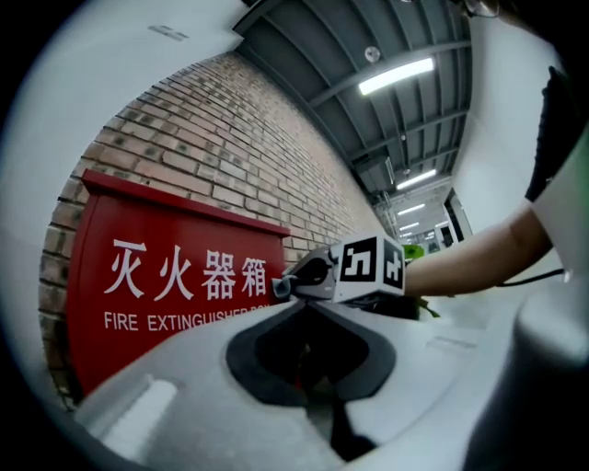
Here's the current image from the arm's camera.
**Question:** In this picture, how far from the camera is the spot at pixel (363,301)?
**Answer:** about 6 inches

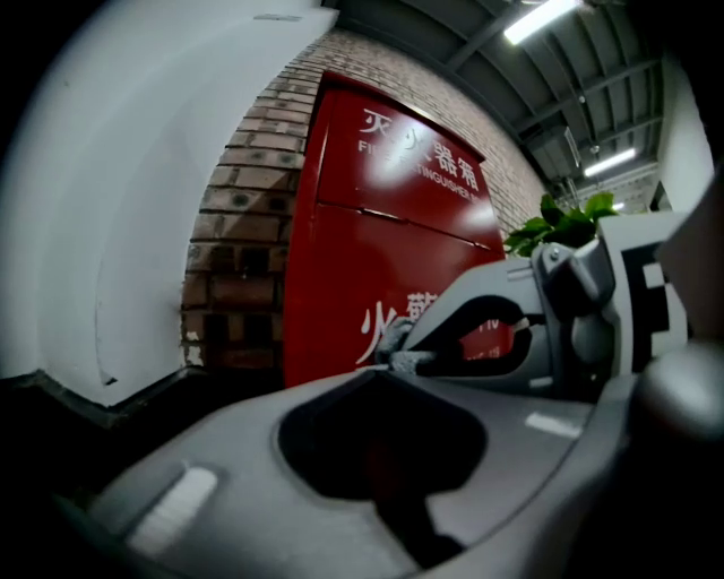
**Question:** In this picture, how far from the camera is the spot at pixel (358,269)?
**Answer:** about 5 inches

